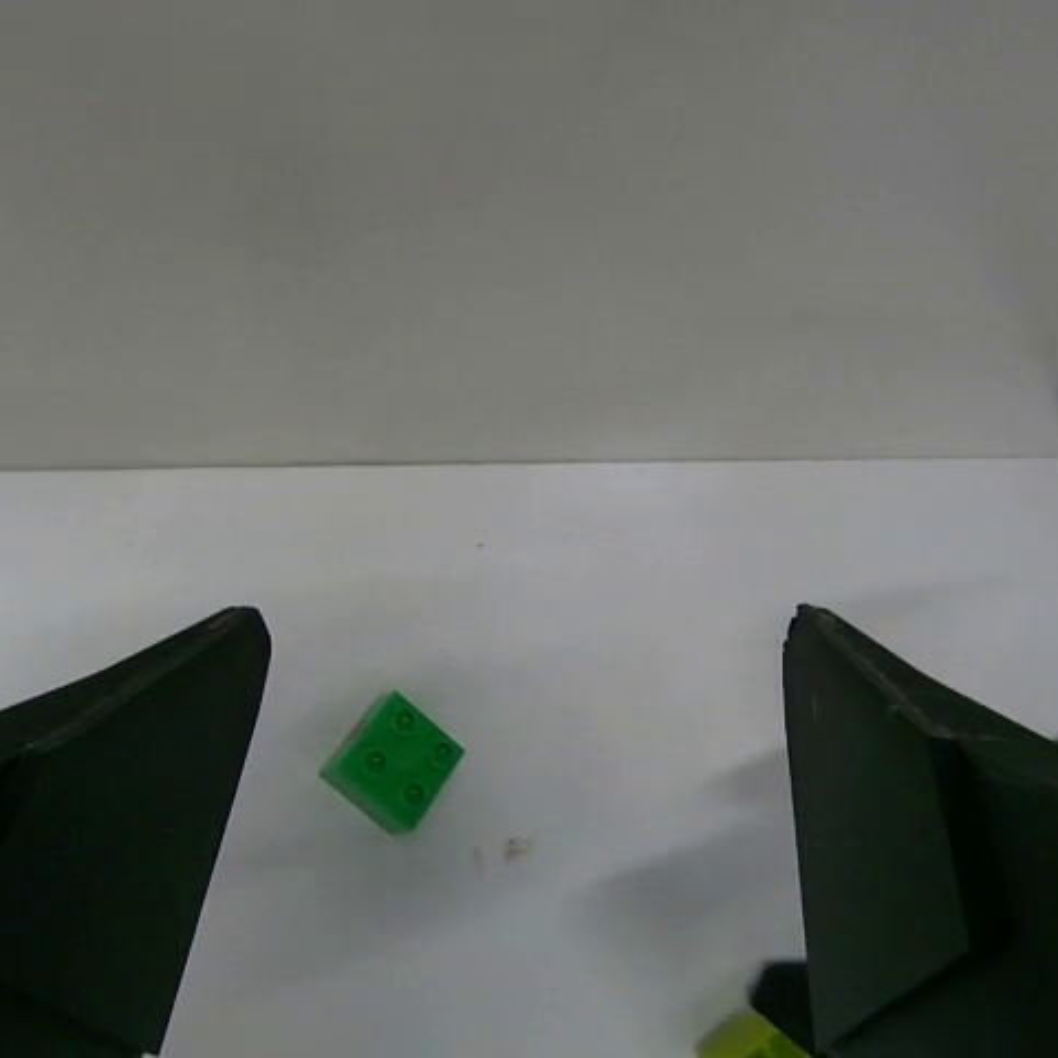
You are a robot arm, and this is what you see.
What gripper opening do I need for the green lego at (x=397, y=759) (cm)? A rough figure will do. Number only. 3
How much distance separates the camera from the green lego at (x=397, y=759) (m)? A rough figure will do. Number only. 0.27
